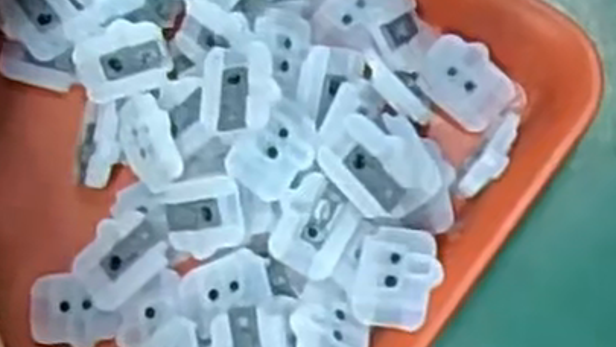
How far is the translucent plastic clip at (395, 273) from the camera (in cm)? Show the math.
Opposite edges: (395, 227), (395, 330)
True size ≈ 2.2 cm
Size in the image = 330 - 227 = 103 px
Focal length ≈ 1090 px
Depth = focal length * true size / size in the image = 1090 * 2.2 / 103 = 23.3 cm
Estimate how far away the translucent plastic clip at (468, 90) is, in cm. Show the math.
Opposite edges: (430, 45), (497, 119)
True size ≈ 2.3 cm
Size in the image = sqrt((497 - 430)^2 + (119 - 45)^2) = 100 px
Depth = focal length * true size / size in the image = 1090 * 2.3 / 100 = 25.1 cm
